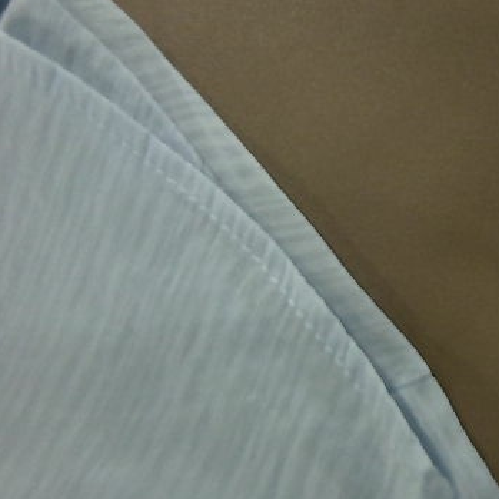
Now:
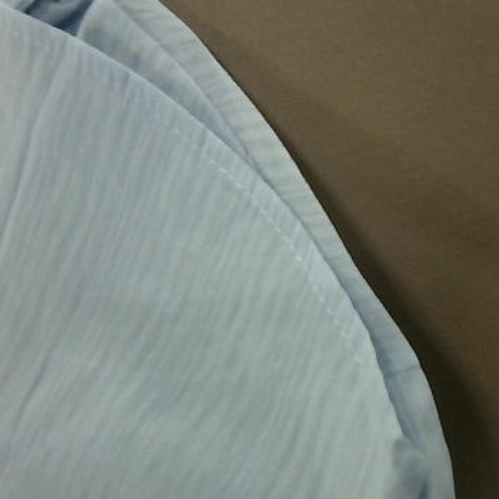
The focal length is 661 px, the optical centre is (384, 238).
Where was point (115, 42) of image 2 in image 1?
[45, 34]
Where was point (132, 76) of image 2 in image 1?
[60, 73]
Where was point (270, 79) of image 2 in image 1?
[223, 77]
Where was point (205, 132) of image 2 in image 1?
[148, 137]
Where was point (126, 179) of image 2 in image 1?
[56, 191]
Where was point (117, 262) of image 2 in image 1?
[45, 286]
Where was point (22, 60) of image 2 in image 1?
out of view
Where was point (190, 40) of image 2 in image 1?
[131, 33]
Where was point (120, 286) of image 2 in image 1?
[49, 314]
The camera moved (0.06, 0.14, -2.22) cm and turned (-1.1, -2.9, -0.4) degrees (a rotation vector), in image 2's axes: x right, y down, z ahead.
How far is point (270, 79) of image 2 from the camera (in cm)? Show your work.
In image 1: (223, 77)
Lens distortion: small
Without the rotation = (223, 77) rotated by (1.1, 2.9, 0.4) degrees = (259, 64)
Shift in y = 64 − 79 = -15 px
Pixels from centre = 64 − 238 = -174 px
Depth = (focal length × move down − pixels from centre × move ahead) ÷ shift = (661 × 0.14 − (-174) × (-2.22)) ÷ (-15) = (92.54 − 386.28) ÷ (-15) = -293.74 ÷ (-15) = 19.6 cm
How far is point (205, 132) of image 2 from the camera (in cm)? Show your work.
In image 1: (148, 137)
Lens distortion: small
Without the rotation = (148, 137) rotated by (1.1, 2.9, 0.4) degrees = (185, 124)
Shift in x = 185 − 205 = -20 px
Pixels from centre = 185 − 384 = -199 px
Depth = (focal length × move right − pixels from centre × move ahead) ÷ shift = (661 × 0.06 − (-199) × (-2.22)) ÷ (-20) = (39.66 − 441.78) ÷ (-20) = -402.12 ÷ (-20) = 20.1 cm
